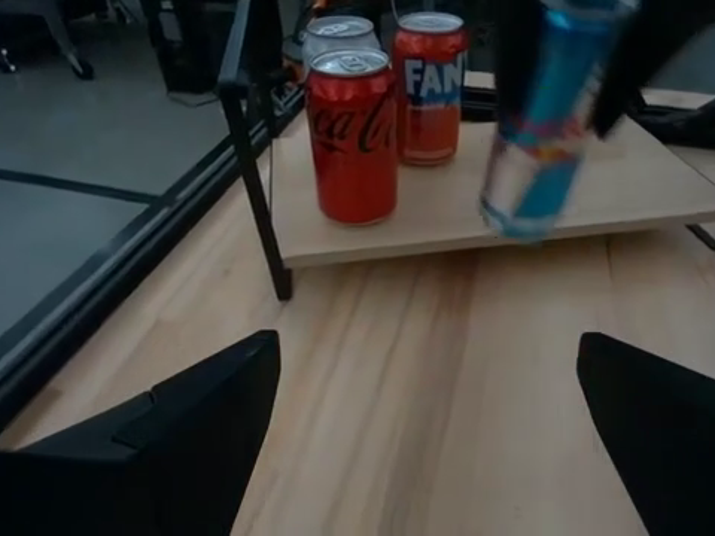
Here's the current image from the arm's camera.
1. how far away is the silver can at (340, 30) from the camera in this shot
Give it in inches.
15.1in
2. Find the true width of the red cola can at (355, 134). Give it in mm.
61mm
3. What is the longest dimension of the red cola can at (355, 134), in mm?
125mm
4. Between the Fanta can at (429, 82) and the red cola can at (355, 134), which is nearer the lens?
The red cola can
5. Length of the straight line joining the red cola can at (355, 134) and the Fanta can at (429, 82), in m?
0.114m
